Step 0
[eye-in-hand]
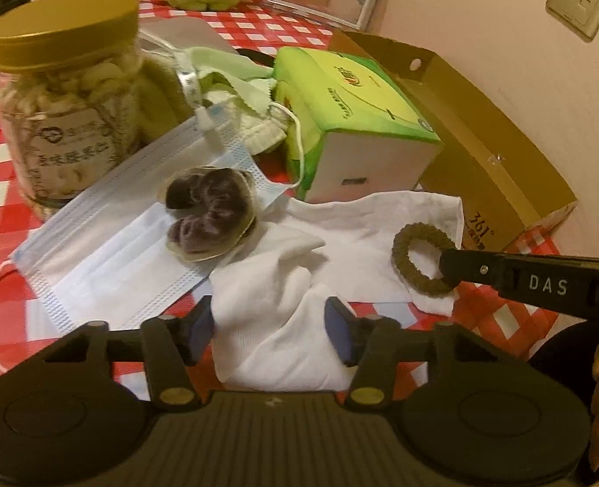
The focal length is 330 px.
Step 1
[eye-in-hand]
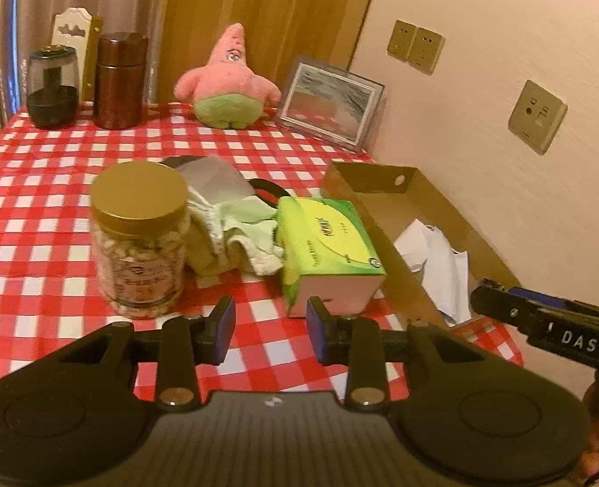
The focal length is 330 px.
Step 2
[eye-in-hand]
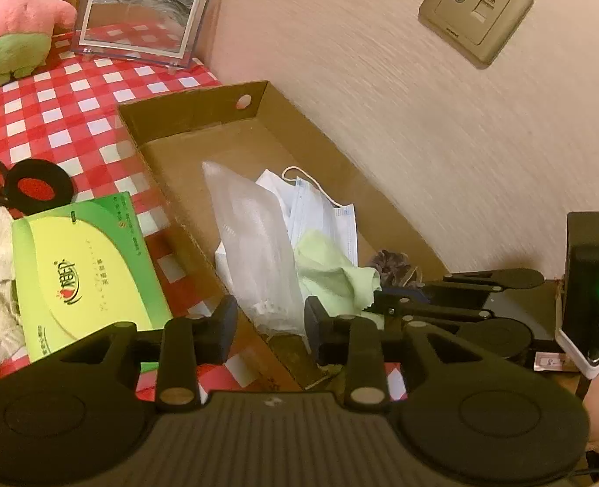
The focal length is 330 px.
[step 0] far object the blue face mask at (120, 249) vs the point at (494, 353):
the blue face mask at (120, 249)
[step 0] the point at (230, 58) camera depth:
23.6 centimetres
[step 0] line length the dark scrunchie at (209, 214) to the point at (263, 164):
10.3 centimetres
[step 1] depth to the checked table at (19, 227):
32.5 centimetres
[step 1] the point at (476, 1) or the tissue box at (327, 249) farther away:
the point at (476, 1)
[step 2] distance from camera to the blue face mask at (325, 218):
35.5 centimetres
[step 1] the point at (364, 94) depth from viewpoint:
68.1 centimetres
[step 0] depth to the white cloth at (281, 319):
16.4 centimetres
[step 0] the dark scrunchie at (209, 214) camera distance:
16.7 centimetres
